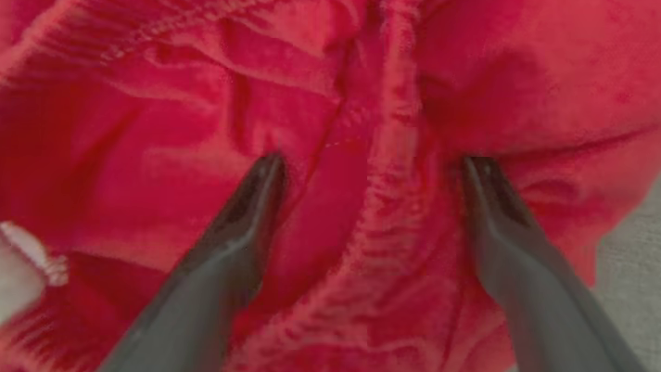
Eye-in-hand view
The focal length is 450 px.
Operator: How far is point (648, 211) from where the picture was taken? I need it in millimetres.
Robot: Depth: 111 mm.
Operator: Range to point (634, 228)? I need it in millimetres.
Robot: Roughly 111 mm from the viewpoint.
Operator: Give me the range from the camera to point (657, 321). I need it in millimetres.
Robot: Depth: 106 mm.
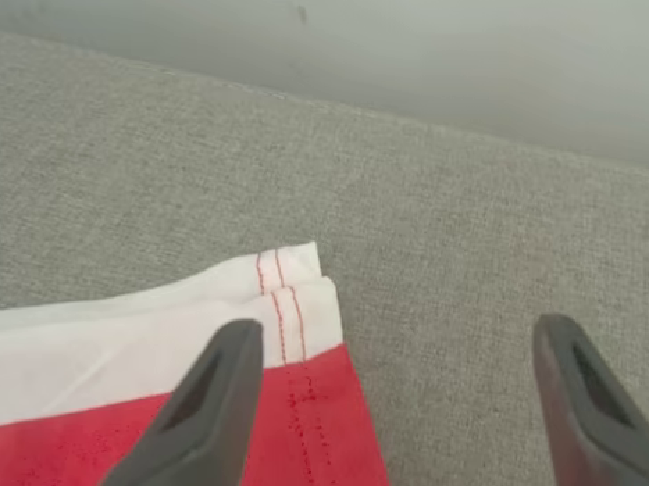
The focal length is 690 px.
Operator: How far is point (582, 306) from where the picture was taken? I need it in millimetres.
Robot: Depth: 200 mm.
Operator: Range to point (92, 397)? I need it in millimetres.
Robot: Roughly 191 mm from the viewpoint.
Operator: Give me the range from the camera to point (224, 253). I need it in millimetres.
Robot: Depth: 223 mm.
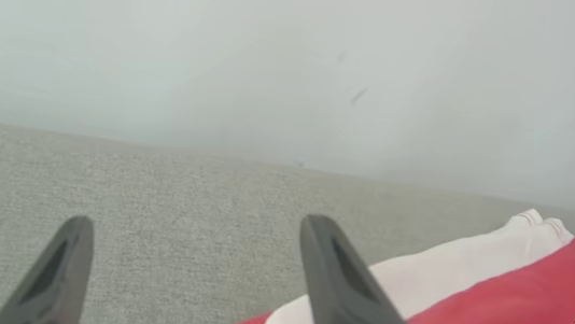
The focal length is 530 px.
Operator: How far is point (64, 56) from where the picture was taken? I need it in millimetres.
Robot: Depth: 454 mm.
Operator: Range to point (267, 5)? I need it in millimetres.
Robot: Roughly 475 mm from the viewpoint.
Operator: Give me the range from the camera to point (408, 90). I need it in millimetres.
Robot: Depth: 551 mm.
